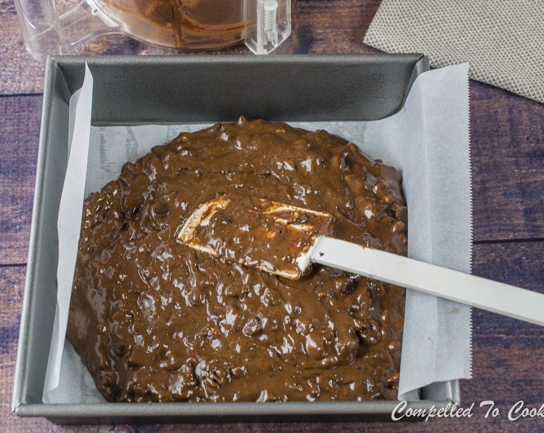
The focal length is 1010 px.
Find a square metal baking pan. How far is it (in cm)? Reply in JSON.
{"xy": [192, 103], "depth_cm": 56.2}
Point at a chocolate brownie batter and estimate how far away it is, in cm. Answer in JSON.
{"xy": [228, 303], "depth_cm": 50.3}
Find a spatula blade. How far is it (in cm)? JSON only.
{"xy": [255, 233], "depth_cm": 51.2}
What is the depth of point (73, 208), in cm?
50.3
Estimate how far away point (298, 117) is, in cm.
57.4
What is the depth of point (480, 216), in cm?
56.4
